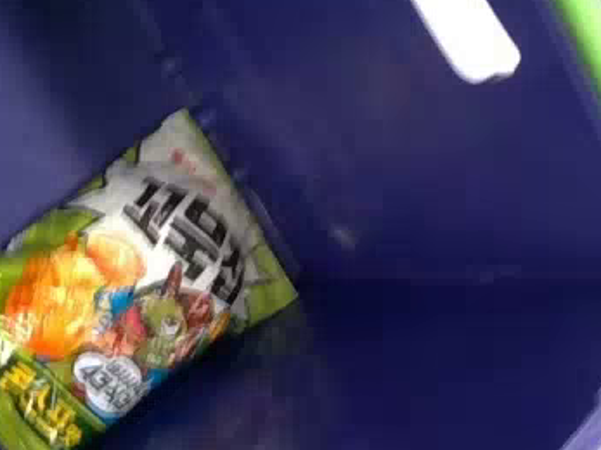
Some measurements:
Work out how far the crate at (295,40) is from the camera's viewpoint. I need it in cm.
roughly 41.2 cm

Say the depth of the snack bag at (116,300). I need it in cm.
roughly 44.6 cm

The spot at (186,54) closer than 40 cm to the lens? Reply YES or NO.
NO

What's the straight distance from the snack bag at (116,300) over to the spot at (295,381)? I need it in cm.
roughly 13.3 cm

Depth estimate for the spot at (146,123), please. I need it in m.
roughly 0.519 m

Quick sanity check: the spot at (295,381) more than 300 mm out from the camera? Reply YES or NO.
YES

